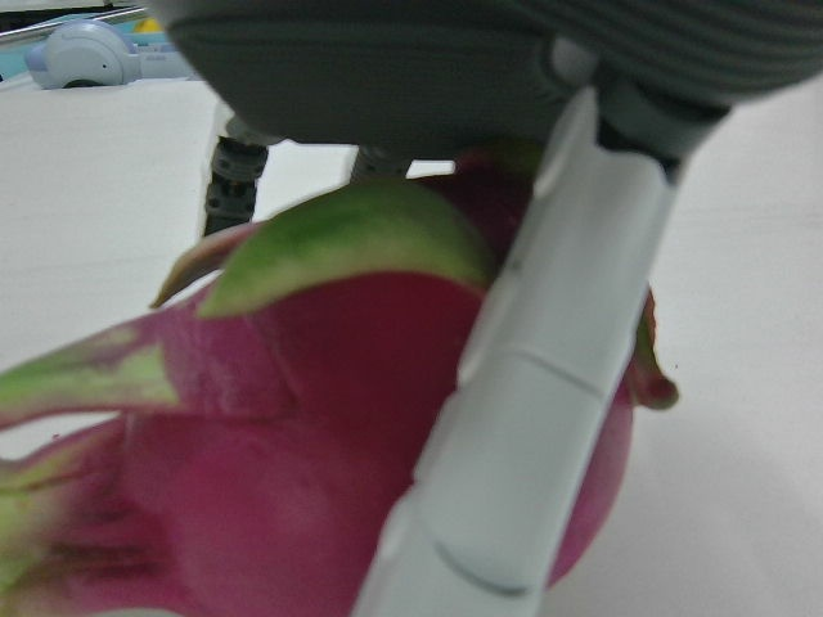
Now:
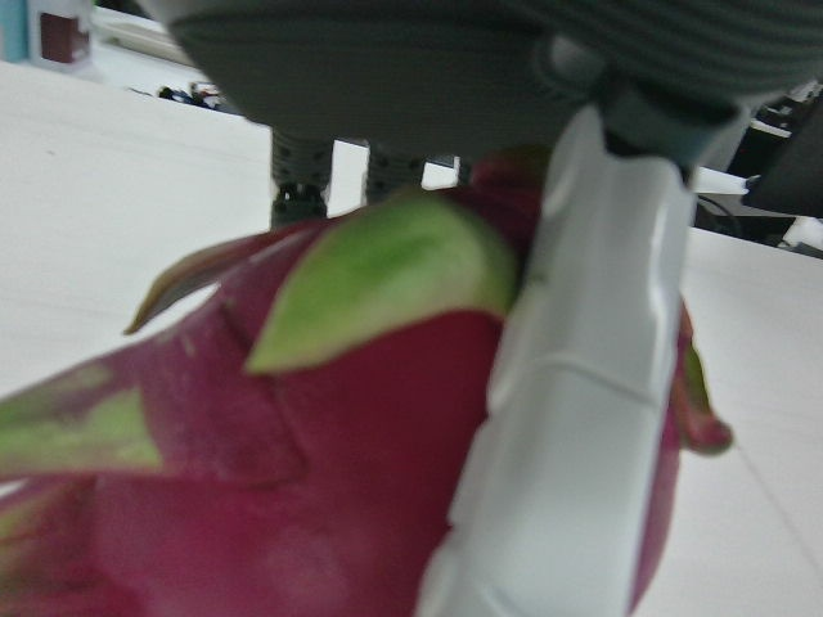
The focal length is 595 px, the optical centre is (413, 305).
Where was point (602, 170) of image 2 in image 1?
moved
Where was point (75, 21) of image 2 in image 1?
hidden
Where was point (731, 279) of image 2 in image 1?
out of view
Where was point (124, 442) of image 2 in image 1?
moved
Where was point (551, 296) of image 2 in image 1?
moved
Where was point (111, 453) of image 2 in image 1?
moved
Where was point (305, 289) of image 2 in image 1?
moved
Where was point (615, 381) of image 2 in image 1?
moved
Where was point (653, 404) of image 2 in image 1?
on the gripper
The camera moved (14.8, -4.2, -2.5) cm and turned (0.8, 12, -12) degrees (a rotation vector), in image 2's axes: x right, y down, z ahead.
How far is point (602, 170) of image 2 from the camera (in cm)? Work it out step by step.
Match in image 1: it moved, so can't triangulate
Depth ≈ 7.0 cm
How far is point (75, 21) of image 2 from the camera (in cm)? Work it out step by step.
Match in image 1: hidden, so can't triangulate
Depth ≈ 80.0 cm
